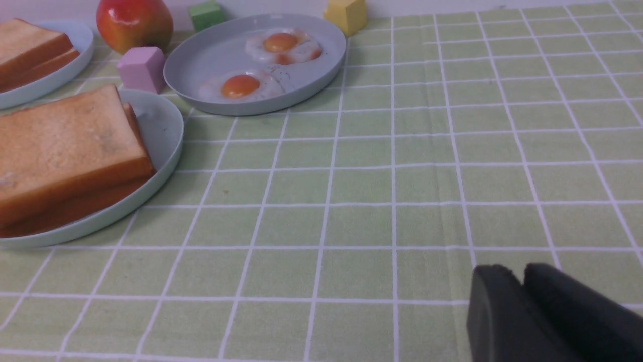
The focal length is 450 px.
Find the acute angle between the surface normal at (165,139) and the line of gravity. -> Around 10 deg.
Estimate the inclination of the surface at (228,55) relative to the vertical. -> Around 88 deg.
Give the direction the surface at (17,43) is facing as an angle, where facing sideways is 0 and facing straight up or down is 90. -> Around 89 deg.
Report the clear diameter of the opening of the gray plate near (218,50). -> Around 0.177 metres.
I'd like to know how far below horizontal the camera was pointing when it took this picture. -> Around 42 deg.
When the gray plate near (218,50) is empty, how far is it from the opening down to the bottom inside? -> Around 0.017 metres.
